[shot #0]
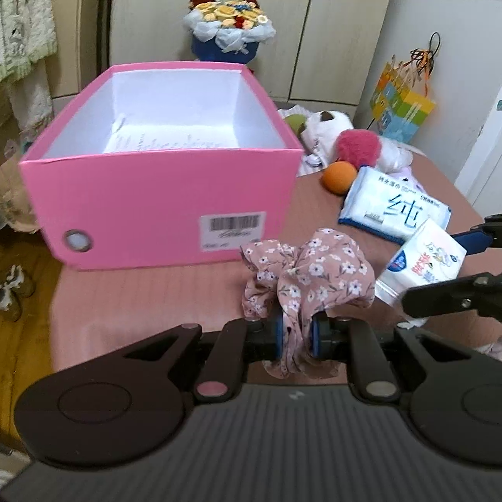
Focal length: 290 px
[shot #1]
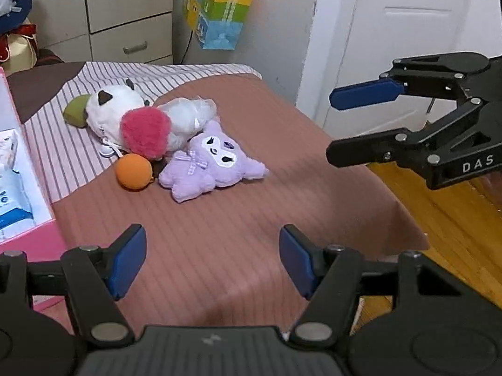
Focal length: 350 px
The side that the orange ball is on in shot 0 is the right.
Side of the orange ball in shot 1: left.
